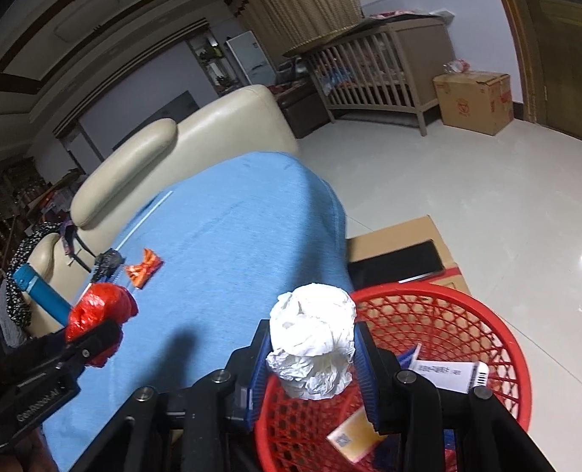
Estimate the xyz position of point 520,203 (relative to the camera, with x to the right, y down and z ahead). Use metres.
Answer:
(1.018, -0.174, 0.832)

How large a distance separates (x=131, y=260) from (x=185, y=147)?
460mm

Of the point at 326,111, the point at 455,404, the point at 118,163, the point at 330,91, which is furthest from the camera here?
the point at 326,111

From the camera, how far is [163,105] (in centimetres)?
364.3

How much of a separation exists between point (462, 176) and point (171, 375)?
4.736ft

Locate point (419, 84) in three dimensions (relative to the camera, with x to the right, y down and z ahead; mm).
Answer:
(845, -1058, 1403)

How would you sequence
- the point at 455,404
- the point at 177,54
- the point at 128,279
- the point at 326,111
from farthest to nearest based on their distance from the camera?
the point at 177,54
the point at 326,111
the point at 128,279
the point at 455,404

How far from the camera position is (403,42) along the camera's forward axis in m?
1.221

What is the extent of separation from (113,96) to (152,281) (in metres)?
4.590

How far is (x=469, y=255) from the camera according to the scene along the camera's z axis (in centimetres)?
81.6

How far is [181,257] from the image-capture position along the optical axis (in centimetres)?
40.6

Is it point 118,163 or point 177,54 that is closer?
point 118,163

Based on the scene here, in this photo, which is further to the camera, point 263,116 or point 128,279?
point 263,116

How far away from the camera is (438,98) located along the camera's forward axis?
58.40 inches

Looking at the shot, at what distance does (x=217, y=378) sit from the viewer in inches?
2.81

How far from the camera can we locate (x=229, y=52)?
363.1 cm

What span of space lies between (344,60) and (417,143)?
93.5 cm

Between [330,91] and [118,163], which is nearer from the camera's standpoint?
[118,163]

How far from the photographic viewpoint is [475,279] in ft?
2.413

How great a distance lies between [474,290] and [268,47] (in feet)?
14.234

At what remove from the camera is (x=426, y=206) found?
110.7 centimetres

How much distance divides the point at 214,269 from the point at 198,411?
284 mm

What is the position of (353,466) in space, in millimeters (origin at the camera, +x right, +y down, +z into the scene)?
(66, 259, 202)
